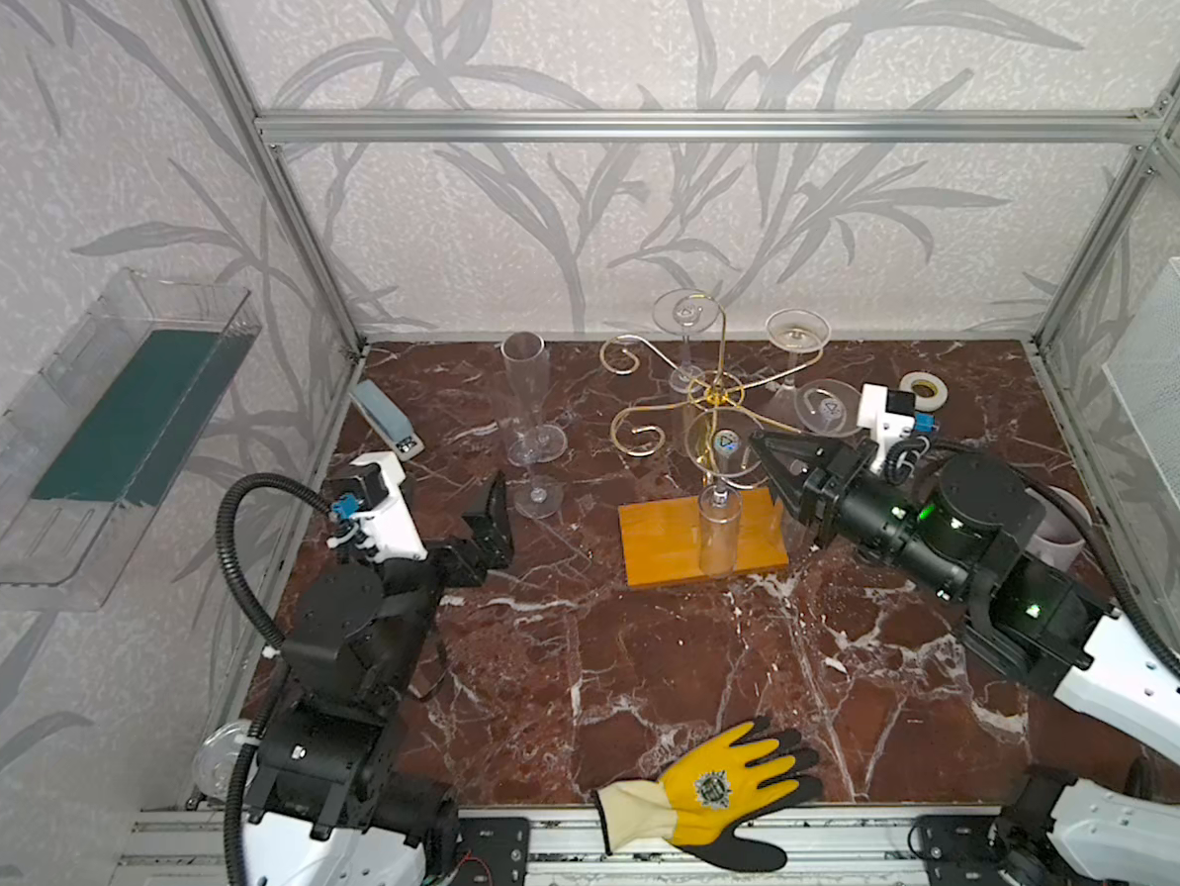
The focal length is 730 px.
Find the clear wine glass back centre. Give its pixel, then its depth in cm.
(686, 314), 78.8 cm
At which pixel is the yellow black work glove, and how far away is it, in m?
(755, 769), 0.790 m
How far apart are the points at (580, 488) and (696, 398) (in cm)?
37.4
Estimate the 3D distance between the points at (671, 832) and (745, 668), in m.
0.205
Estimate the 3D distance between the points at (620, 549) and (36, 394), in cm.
63.0
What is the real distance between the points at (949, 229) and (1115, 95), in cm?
26.6
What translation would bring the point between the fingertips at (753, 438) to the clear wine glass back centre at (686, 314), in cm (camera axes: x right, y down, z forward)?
-5.5, -12.7, 14.5
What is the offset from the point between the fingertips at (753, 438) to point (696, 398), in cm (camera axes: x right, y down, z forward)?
-4.6, -3.5, 9.4
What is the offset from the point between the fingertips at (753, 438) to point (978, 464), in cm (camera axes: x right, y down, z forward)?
14.1, 1.2, -13.8
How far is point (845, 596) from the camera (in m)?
0.942
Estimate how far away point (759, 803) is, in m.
0.765
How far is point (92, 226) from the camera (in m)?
0.724
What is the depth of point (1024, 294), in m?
1.225
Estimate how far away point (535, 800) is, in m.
0.791
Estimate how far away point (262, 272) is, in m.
1.026
